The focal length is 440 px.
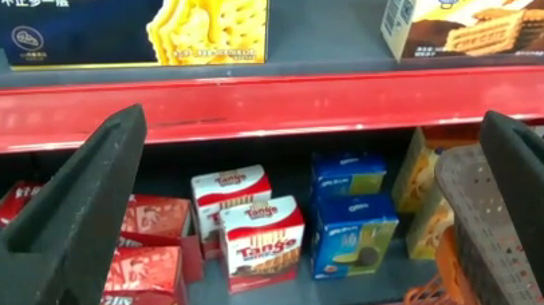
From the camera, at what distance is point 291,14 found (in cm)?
34.0

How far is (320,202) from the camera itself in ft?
1.981

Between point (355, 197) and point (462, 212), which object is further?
point (355, 197)

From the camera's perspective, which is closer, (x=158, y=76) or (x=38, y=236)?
(x=38, y=236)

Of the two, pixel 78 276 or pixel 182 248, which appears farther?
pixel 182 248

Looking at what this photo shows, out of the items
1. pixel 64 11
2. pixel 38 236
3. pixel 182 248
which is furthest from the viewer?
pixel 182 248

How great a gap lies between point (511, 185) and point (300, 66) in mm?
211

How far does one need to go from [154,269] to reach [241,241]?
117 mm

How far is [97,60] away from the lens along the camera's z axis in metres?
0.281

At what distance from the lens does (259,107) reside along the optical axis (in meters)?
0.300

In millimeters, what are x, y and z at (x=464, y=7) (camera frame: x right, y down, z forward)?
(122, -92, 270)

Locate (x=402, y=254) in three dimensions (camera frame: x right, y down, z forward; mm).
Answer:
(207, 162, 694)

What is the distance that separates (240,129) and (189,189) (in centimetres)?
37.5

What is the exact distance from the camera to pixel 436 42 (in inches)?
11.40

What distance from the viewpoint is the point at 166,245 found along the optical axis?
0.589 m

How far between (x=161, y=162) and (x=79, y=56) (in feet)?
1.356

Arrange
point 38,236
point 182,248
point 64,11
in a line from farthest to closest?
point 182,248, point 64,11, point 38,236

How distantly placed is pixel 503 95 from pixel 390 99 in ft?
0.282

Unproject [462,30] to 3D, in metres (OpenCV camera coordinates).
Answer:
(0.127, -0.082, 0.283)

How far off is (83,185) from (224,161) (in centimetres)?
60.3

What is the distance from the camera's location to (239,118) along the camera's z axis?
30.0cm

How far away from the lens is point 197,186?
588 mm

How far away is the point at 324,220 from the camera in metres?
0.579
